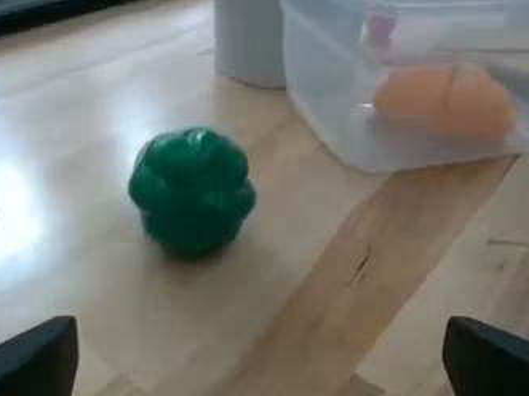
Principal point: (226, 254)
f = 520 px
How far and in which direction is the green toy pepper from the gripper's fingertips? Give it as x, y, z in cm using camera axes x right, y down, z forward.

-2.3, -4.1, 7.5

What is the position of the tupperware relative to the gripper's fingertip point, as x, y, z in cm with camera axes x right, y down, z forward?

9.0, -10.1, 10.7

